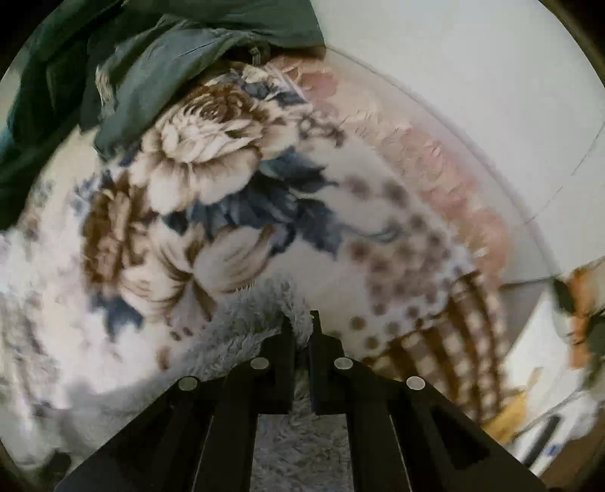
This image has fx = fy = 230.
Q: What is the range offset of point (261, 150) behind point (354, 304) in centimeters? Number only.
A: 3.9
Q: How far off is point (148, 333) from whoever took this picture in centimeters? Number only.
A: 14.8
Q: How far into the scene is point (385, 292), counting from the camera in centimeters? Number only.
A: 16.6
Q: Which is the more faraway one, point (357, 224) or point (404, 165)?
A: point (404, 165)
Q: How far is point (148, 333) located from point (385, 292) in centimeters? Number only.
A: 18.7
